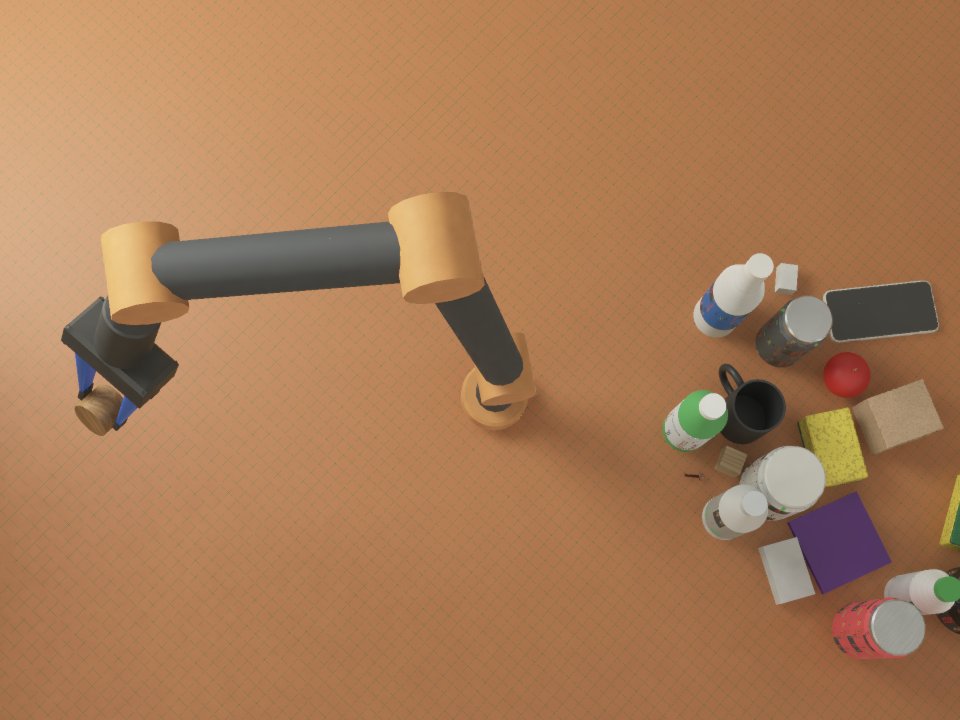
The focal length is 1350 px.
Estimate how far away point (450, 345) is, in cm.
177.3
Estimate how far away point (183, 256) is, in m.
1.12
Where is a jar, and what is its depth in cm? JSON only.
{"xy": [787, 480], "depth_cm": 163.8}
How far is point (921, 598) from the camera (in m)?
1.62
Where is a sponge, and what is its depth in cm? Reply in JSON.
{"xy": [834, 445], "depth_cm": 173.2}
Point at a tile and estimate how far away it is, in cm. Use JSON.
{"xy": [839, 542], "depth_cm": 173.6}
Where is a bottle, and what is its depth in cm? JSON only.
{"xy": [732, 296], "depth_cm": 164.7}
